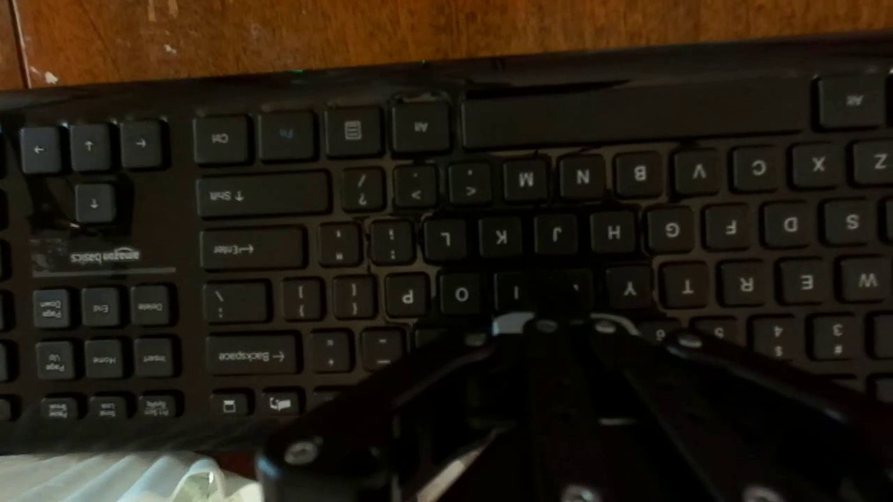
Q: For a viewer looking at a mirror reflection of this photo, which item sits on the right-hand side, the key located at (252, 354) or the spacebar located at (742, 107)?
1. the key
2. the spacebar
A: 1
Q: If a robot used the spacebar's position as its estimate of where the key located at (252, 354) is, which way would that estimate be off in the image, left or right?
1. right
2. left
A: 1
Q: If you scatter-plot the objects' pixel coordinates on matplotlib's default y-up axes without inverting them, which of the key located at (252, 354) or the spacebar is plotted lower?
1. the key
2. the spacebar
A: 2
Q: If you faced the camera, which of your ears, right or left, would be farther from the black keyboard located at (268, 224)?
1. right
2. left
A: 2
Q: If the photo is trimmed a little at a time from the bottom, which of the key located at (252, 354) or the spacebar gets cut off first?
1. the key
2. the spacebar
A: 1
